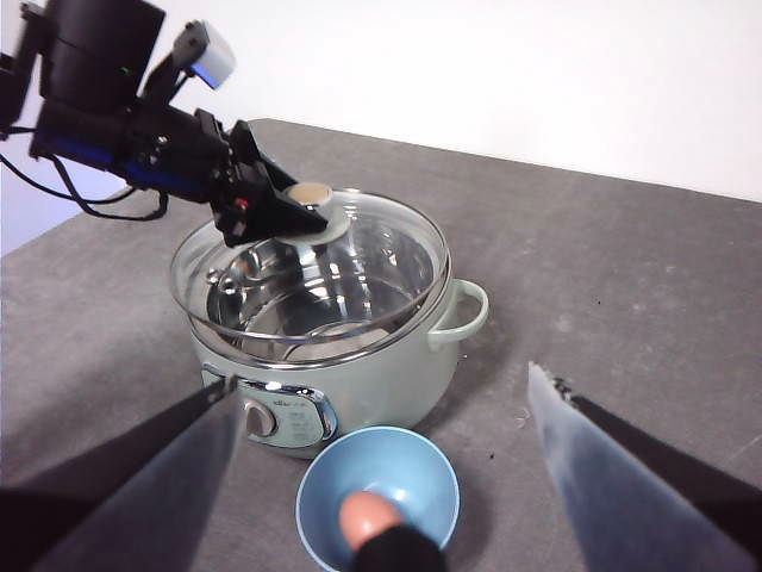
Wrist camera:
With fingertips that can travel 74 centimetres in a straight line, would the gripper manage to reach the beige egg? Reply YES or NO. YES
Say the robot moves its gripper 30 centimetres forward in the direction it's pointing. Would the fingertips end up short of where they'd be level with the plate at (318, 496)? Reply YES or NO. NO
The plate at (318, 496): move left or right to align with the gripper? right
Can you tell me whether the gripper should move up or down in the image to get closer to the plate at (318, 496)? down
